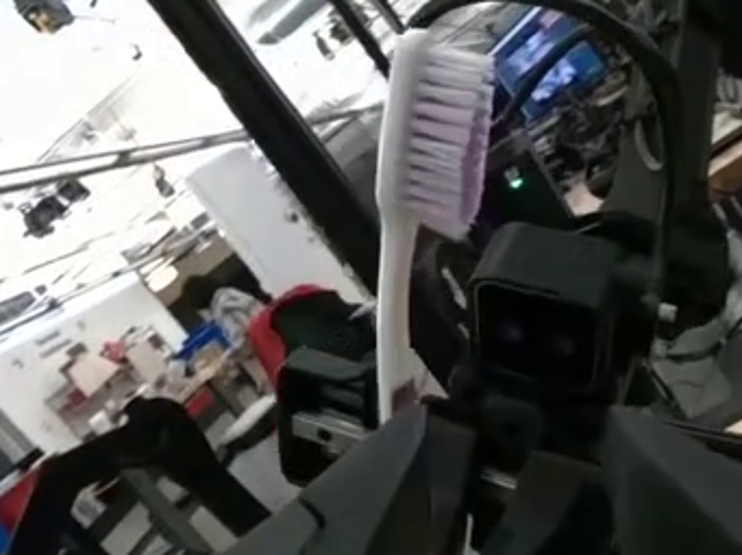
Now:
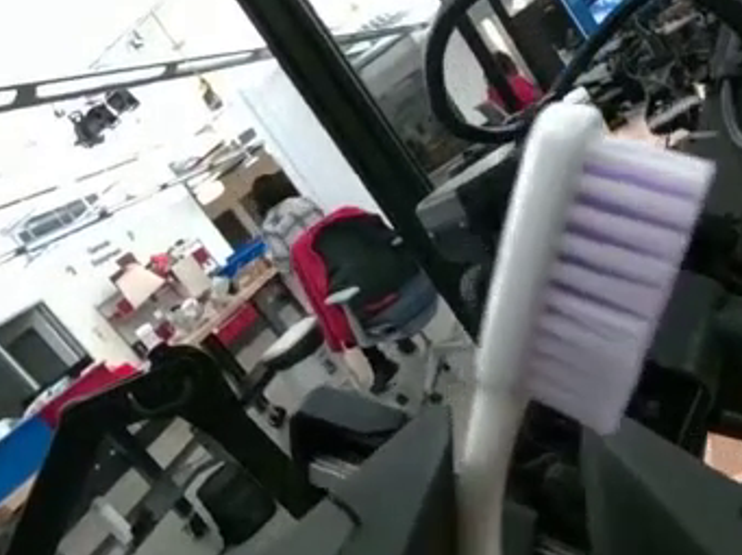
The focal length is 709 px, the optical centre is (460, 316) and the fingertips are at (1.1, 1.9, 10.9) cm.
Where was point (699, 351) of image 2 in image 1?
[601, 294]
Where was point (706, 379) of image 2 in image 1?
[605, 315]
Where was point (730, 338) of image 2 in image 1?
[627, 286]
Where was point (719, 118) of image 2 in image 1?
[634, 150]
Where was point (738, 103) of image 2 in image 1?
[649, 136]
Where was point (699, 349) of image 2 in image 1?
[601, 293]
